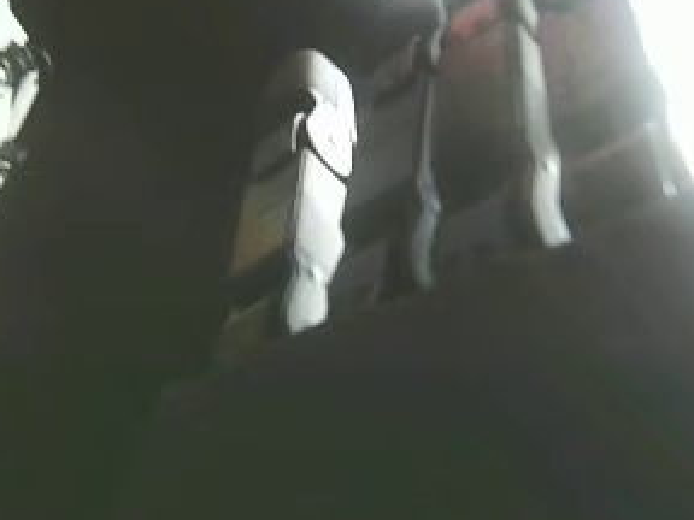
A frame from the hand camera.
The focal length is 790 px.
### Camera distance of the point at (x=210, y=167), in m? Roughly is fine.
0.86

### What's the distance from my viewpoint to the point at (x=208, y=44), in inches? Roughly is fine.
32

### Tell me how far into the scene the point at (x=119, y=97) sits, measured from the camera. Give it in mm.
830

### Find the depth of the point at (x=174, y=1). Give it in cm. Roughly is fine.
81

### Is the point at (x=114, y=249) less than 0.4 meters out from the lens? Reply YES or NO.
NO

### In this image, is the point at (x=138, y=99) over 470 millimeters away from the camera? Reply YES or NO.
YES

